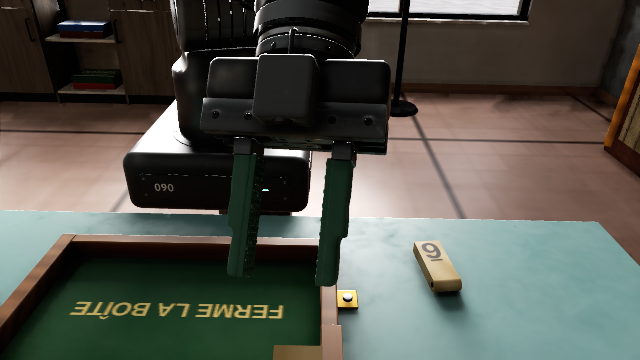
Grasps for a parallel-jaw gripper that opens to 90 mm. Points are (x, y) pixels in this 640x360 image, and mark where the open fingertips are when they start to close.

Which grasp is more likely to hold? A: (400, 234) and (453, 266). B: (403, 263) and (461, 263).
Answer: B

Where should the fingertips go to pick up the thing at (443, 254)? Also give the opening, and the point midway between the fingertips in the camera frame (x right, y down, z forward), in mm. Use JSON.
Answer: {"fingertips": [[412, 270], [459, 267]], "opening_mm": 53, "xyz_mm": [126, 96, 482]}

